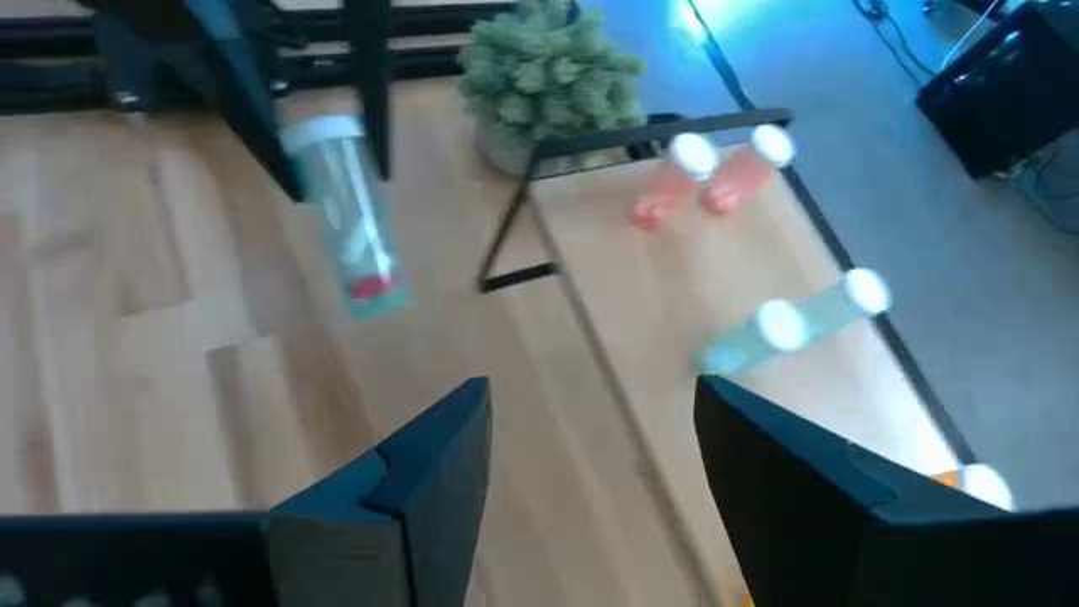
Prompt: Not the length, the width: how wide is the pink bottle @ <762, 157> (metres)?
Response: 0.028 metres

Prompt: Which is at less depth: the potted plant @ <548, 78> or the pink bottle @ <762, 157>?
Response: the pink bottle

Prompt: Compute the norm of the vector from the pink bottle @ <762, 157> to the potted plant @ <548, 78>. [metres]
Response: 0.176 metres

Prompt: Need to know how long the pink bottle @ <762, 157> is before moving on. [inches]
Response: 2.6 inches

